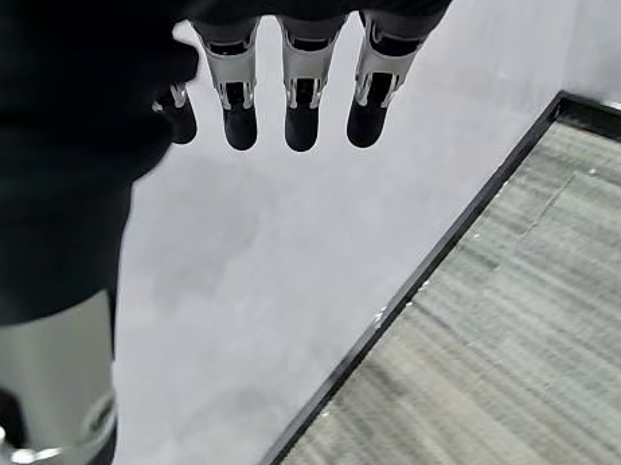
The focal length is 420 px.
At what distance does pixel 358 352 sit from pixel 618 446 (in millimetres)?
333

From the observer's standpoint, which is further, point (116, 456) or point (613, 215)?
point (613, 215)

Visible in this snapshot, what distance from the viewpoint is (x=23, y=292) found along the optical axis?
0.057 metres

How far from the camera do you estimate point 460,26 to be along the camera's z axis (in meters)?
0.449

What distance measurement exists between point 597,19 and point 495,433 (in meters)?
0.564

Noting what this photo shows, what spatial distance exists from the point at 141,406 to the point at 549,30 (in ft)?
2.203

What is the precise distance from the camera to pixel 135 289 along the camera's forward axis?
11.98 inches

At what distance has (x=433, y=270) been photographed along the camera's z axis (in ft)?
2.451

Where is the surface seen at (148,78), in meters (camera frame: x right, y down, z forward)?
(-0.023, -0.022, 0.058)

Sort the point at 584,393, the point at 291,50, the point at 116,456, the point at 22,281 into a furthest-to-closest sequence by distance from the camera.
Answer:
1. the point at 584,393
2. the point at 116,456
3. the point at 291,50
4. the point at 22,281

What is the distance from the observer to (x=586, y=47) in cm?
64.1

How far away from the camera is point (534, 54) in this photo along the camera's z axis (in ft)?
1.984

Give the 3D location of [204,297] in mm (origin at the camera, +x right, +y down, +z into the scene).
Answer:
(-93, 58, 366)

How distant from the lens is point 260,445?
0.605 metres

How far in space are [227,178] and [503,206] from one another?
0.593 m

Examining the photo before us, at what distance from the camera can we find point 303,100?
150 mm

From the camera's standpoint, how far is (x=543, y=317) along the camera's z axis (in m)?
0.654

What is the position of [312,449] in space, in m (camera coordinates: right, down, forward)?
(0.001, 0.334, 0.659)

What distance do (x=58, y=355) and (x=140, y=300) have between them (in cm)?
26.5

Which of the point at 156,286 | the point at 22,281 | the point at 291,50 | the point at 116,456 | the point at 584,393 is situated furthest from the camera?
the point at 584,393

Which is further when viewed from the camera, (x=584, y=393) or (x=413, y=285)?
(x=413, y=285)

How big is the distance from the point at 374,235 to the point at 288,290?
0.145 metres

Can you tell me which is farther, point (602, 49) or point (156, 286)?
point (602, 49)
